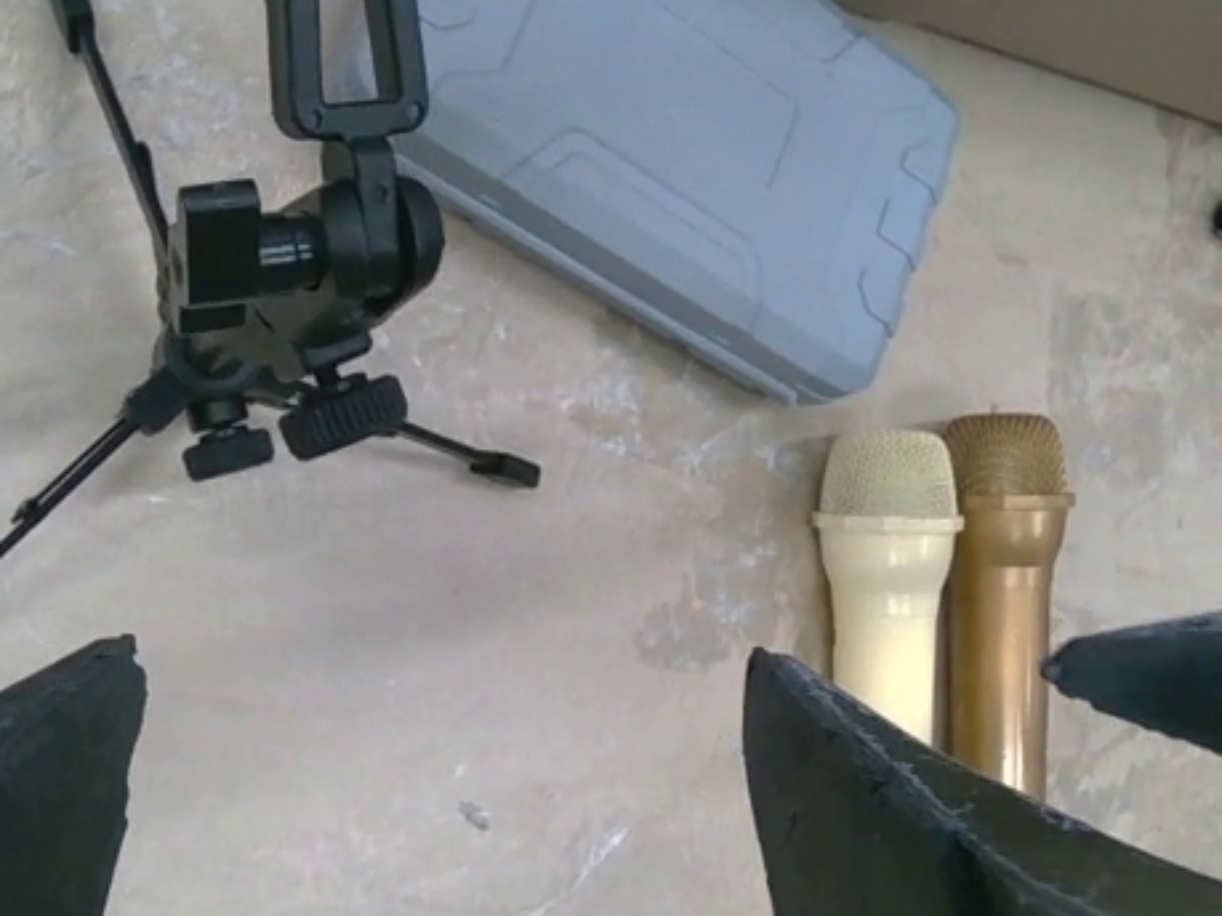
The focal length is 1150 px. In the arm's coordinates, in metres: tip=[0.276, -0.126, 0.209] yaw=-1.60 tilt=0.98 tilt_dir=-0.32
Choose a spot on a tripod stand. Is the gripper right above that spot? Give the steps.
Tripod stand: at (286, 280)
Spot straight below the gripper: (196, 618)
Gap right in the image ≈ -0.020 m (measured parallel to the ground, though from here the point appears right of the landing spot)
Gap up in the image ≈ 0.051 m
Image right, in the arm's axes = (cos(yaw), sin(yaw)) = (cos(-1.60), sin(-1.60)) = (-0.029, -1.000)
Image up, in the arm's axes = (-sin(yaw), cos(yaw)) = (1.000, -0.029)
Move = gap right · image right + gap up · image up = -0.020 · (-0.029, -1.000) + 0.051 · (1.000, -0.029) = (0.052, 0.019) m
Target = tip + move = (0.276, -0.126) + (0.052, 0.019) = (0.328, -0.107) m
Length of the move = √(0.052² + 0.019²) = 0.055 m
Lined up (within 0.02 m)? 0.055 ≥ 0.02, so no
